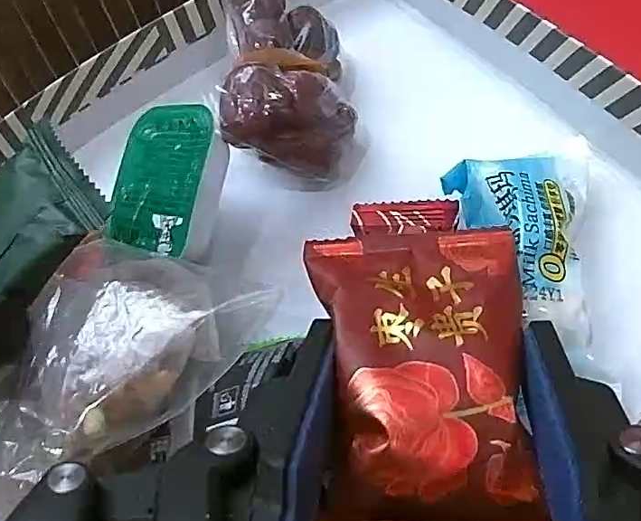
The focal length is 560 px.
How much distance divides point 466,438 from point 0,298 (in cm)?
11.7

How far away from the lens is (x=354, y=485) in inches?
4.03

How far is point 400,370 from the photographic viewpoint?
108 mm

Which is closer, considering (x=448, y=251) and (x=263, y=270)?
(x=448, y=251)

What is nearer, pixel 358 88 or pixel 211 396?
pixel 211 396

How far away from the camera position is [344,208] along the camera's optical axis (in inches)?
7.38

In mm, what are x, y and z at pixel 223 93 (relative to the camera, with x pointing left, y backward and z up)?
(31, -167, 51)

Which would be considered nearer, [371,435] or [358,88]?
[371,435]

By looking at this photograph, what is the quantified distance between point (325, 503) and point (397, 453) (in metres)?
0.019

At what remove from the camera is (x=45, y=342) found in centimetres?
13.4

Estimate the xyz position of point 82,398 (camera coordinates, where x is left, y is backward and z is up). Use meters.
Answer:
(0.060, -0.127, -0.035)

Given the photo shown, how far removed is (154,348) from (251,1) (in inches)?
4.93

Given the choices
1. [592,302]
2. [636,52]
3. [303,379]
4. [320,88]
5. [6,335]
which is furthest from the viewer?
[636,52]

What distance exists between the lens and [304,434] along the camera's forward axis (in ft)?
0.290

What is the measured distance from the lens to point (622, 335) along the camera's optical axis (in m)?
0.143

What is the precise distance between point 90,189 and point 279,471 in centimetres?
10.2

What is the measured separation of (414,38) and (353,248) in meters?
0.137

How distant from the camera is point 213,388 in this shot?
13.9 centimetres

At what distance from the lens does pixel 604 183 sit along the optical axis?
0.167 m

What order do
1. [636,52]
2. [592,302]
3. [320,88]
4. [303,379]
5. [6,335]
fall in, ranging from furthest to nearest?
1. [636,52]
2. [320,88]
3. [592,302]
4. [6,335]
5. [303,379]

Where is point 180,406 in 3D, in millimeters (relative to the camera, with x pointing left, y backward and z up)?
(36, -134, -37)

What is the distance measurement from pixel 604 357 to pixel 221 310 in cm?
10.6

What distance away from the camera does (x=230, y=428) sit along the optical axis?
8.8 centimetres
